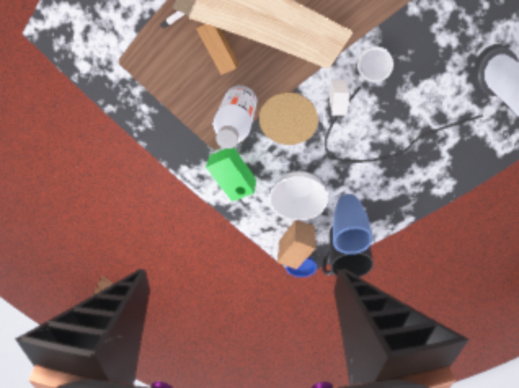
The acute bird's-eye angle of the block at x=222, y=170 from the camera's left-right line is 61°.
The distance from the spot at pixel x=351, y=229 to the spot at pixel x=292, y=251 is 13cm.
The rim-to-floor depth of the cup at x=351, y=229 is 10cm.
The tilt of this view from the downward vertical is 41°.
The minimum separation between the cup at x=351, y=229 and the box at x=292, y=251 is 6cm.
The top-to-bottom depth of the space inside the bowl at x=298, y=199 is 4cm.
